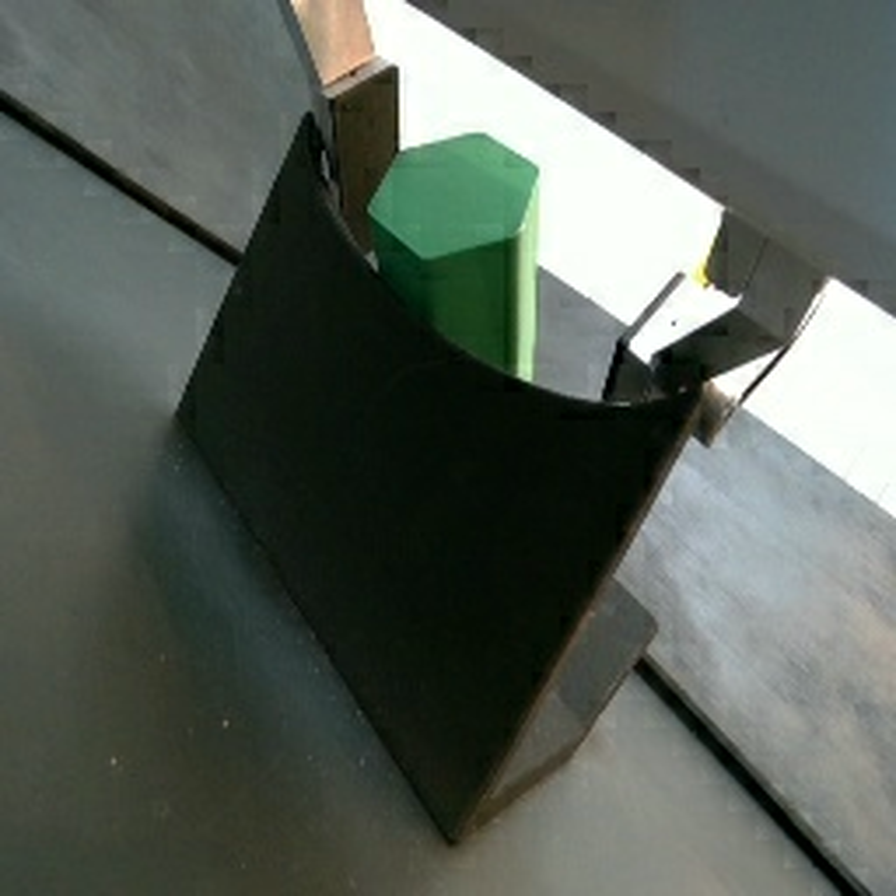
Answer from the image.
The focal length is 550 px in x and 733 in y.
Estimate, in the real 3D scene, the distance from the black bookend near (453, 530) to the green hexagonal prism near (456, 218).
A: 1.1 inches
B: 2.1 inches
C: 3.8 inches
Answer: B
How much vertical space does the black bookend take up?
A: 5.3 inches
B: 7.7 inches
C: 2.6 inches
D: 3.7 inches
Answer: C
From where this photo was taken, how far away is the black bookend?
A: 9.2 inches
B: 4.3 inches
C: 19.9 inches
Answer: B
